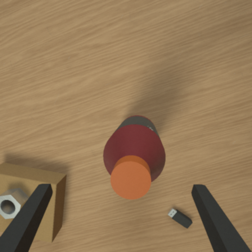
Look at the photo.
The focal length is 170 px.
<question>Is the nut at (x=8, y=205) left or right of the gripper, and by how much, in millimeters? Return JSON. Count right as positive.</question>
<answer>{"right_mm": -186}</answer>
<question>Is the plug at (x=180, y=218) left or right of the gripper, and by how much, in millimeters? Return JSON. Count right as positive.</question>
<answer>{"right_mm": 95}</answer>
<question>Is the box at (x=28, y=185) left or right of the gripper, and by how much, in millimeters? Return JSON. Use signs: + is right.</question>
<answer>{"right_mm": -155}</answer>
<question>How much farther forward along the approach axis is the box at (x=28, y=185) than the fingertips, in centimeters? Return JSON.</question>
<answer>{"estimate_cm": 12.1}</answer>
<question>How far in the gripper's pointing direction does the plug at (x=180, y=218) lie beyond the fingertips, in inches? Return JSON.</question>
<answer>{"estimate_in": 4.1}</answer>
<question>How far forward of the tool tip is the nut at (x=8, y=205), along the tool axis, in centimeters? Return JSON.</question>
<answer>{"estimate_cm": 10.6}</answer>
